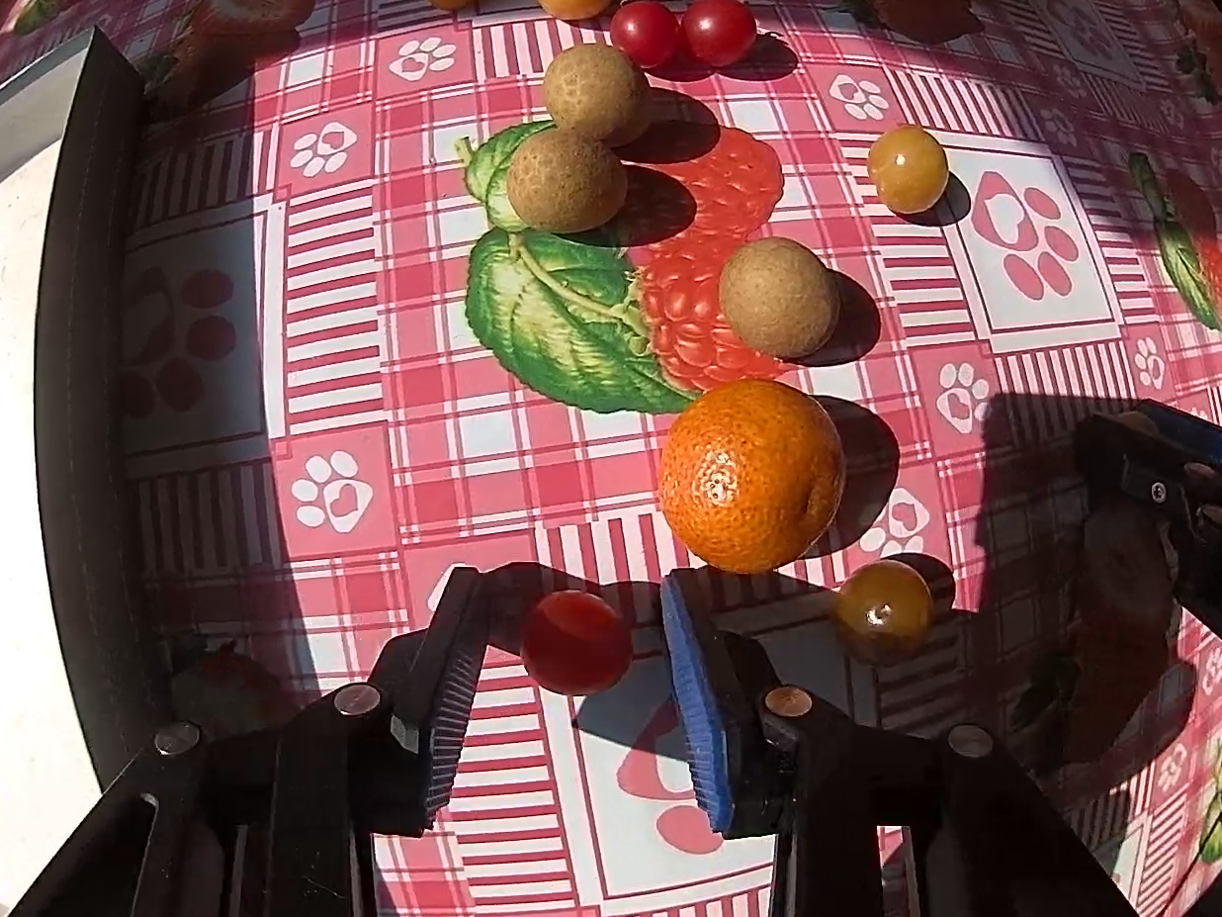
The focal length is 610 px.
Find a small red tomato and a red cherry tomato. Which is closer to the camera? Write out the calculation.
Small red tomato: at (575, 649), depth: about 10.9 cm
Red cherry tomato: at (647, 28), depth: about 13.9 cm
Comparison: 10.9 < 13.9
Closer to the camera: small red tomato
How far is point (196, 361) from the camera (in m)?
0.135
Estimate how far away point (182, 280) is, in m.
0.139
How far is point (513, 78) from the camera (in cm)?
15.1
